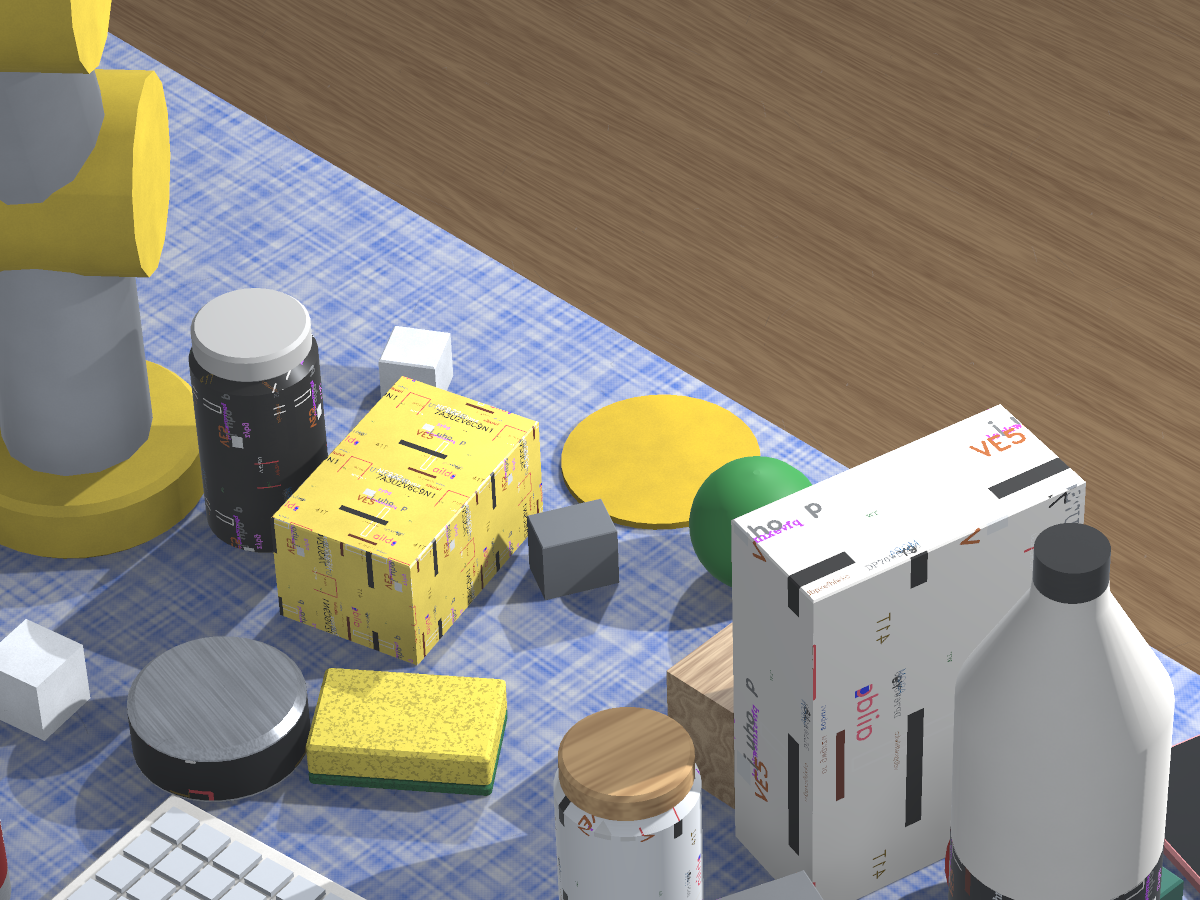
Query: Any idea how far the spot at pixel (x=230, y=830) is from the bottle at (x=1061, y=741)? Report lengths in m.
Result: 0.47
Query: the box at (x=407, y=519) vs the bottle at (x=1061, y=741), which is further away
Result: box
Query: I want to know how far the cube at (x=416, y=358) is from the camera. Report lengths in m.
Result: 2.26
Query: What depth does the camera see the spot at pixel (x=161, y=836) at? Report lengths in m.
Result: 2.02
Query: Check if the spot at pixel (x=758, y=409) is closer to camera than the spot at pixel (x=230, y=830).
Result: nope
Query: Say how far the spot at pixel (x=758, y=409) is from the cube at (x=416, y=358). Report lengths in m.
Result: 1.02
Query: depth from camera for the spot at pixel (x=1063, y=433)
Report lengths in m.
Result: 3.22
